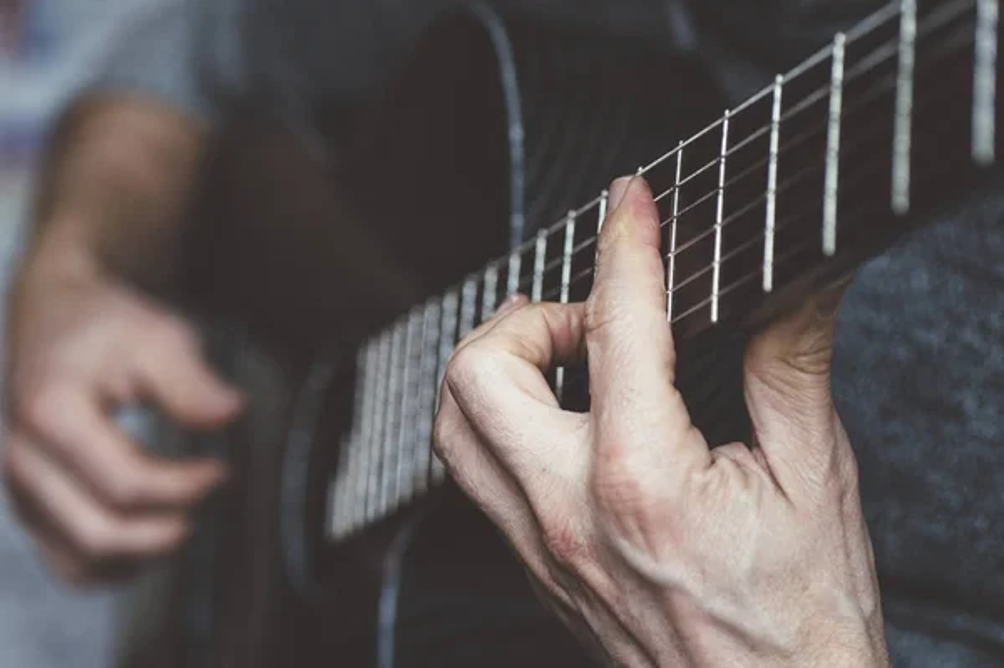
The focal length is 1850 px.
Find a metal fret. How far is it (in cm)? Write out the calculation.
Position in the image: (834, 146)
Endpoints: (829, 255), (839, 34)
Apparent size = √((839 − 829)² + (255 − 34)²) = 221 px
Actual size ≈ 4.6 cm
Distance = focal length × actual size ÷ apparent size = 1850 × 4.6 ÷ 221 = 38.5 cm
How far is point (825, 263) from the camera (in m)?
0.386
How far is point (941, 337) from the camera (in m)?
0.479
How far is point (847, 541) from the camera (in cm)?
41.7
